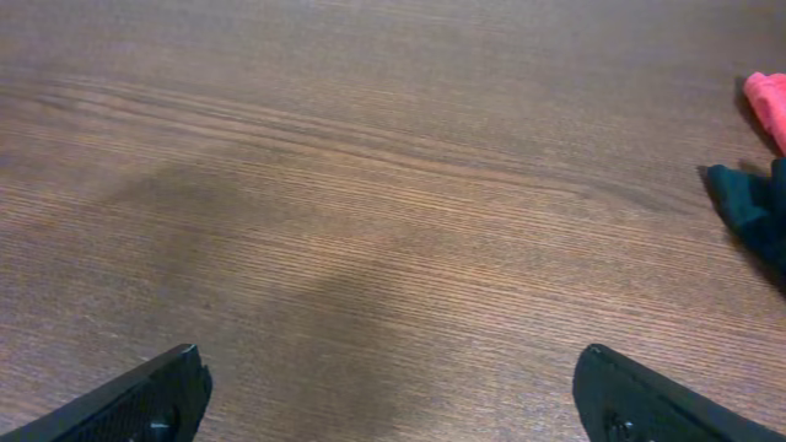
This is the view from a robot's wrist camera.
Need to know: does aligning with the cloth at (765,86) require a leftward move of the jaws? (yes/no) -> No.
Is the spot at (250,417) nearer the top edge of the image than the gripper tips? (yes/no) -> No.
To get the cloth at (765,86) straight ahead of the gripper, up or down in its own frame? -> Up.
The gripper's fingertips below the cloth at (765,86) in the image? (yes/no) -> Yes.
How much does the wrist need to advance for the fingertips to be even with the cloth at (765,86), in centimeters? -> 23.8cm.
